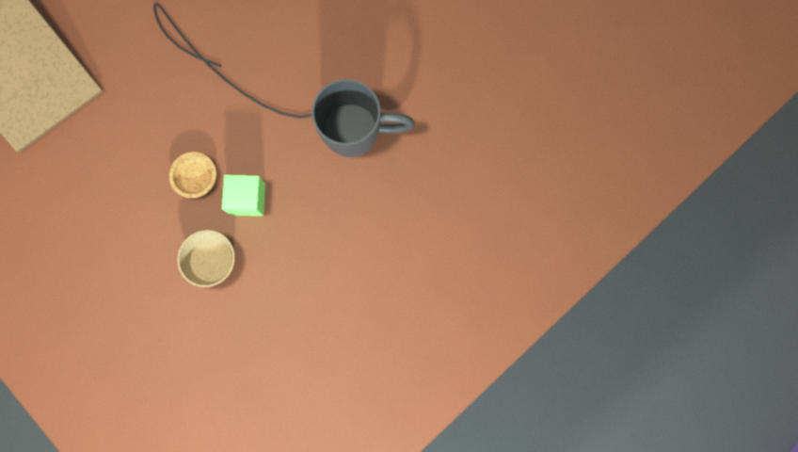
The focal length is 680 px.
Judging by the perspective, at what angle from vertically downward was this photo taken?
Roughly 9 degrees
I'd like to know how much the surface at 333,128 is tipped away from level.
Roughly 0 degrees
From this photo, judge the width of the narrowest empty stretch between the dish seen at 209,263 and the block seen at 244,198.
Roughly 2.5 centimeters
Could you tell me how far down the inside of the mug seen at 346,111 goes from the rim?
Roughly 6.4 centimeters
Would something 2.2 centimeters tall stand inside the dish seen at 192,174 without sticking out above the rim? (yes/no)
No
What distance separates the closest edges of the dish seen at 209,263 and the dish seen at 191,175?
Roughly 4.4 centimeters
